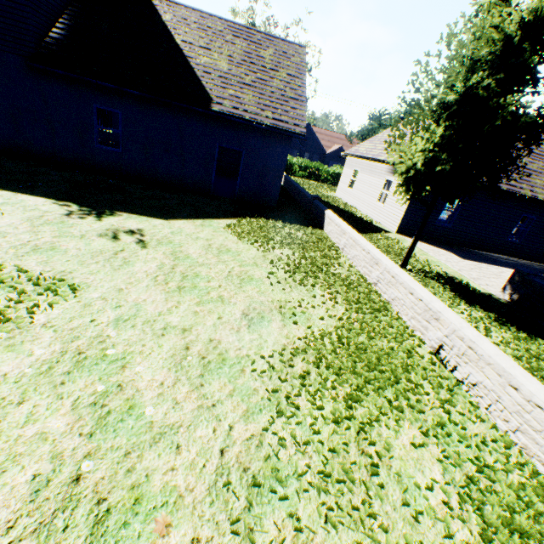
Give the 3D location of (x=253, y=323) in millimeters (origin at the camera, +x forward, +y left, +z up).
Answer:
(4754, 319, -899)

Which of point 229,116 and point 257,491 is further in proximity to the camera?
point 229,116

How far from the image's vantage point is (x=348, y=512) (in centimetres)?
249

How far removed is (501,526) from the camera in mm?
2662

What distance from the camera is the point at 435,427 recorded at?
3.57 meters

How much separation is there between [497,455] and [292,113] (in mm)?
13160

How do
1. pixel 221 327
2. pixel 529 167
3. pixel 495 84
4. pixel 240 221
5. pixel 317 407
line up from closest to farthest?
pixel 317 407 → pixel 221 327 → pixel 495 84 → pixel 240 221 → pixel 529 167

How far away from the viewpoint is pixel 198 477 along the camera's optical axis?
2498mm

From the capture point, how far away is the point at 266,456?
9.00 feet

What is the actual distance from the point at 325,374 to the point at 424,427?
1414 mm

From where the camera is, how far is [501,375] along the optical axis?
3949 millimetres

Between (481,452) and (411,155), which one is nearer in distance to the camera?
(481,452)

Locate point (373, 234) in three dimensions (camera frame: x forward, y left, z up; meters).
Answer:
(13.29, -4.96, 1.85)

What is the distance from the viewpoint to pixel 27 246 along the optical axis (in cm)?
525

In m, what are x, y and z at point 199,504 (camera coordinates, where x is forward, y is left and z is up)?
(2.32, 0.62, -1.98)

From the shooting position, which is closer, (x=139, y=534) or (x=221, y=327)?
(x=139, y=534)

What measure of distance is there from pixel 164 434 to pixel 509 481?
153 inches

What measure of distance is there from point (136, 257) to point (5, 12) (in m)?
11.2

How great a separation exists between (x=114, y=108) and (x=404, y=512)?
47.1 ft

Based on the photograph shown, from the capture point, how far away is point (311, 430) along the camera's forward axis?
3182 mm

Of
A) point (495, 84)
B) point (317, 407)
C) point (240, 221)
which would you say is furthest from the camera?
point (240, 221)

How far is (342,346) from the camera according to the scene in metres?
4.64

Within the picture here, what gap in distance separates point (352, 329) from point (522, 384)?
244 cm
